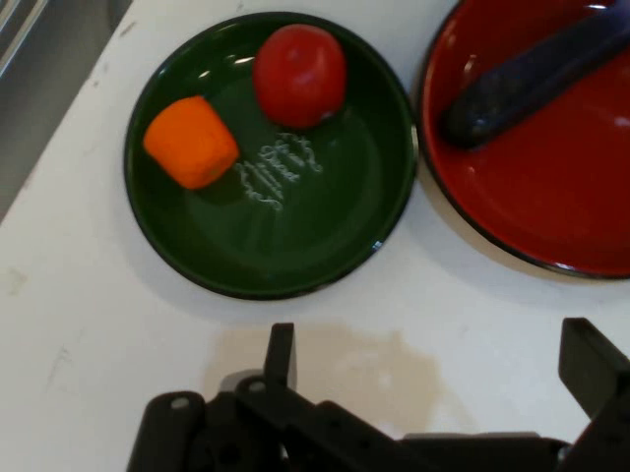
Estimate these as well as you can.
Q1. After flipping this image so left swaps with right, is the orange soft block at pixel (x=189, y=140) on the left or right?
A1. right

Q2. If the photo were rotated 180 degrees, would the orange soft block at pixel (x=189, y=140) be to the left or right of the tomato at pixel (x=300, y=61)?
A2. right

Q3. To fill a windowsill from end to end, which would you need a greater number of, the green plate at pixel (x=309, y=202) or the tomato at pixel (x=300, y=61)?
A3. the tomato

